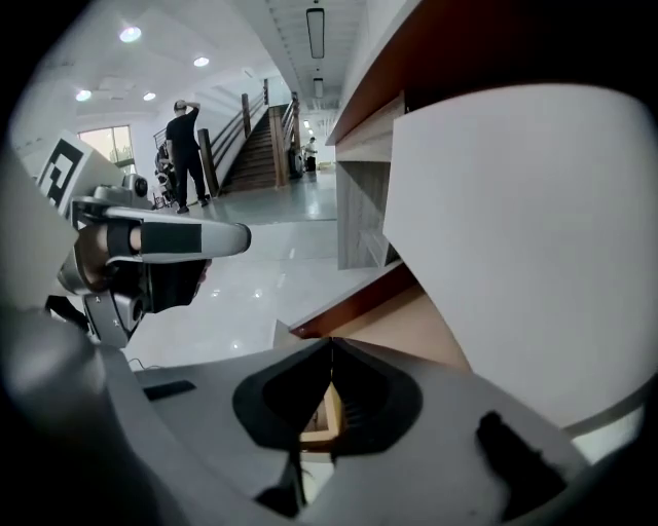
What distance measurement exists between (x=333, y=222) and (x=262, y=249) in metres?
0.53

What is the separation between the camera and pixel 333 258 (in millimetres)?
1103

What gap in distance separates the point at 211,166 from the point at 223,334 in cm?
308.0

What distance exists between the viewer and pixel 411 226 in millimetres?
115

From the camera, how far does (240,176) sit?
8.366ft

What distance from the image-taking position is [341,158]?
472 millimetres

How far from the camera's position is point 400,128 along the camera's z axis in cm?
10.1

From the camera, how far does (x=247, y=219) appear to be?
108.0cm

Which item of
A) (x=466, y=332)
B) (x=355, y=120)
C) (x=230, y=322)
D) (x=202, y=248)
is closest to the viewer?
(x=466, y=332)

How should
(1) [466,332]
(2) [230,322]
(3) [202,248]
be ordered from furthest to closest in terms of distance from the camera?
1. (2) [230,322]
2. (3) [202,248]
3. (1) [466,332]

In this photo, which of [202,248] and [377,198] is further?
[377,198]

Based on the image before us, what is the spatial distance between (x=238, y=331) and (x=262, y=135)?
14.640 ft

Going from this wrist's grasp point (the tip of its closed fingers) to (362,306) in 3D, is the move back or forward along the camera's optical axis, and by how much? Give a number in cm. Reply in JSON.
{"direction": "forward", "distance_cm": 12.5}

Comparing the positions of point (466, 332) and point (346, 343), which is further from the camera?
point (346, 343)

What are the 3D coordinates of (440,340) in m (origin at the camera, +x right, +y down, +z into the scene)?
(0.128, 0.092, 0.152)

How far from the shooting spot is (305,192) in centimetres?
181.4

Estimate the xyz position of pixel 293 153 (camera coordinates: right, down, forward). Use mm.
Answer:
(-899, -2501, 3020)

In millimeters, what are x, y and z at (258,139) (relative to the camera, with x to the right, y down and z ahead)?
(-1819, -3044, 2958)

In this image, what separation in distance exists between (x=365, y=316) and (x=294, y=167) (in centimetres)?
385.3

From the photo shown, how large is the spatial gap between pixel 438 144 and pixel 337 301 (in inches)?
8.14

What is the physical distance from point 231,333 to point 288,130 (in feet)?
12.51

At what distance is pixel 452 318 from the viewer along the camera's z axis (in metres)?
0.07

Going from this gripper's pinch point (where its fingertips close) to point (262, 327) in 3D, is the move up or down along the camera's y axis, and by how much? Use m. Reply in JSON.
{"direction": "down", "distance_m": 0.247}

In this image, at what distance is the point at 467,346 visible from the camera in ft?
0.20

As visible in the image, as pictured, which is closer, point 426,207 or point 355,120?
point 426,207

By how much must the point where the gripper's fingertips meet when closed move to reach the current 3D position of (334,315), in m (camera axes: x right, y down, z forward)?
(0.009, 0.029, 0.129)

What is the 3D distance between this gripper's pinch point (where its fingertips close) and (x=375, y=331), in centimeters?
13.7
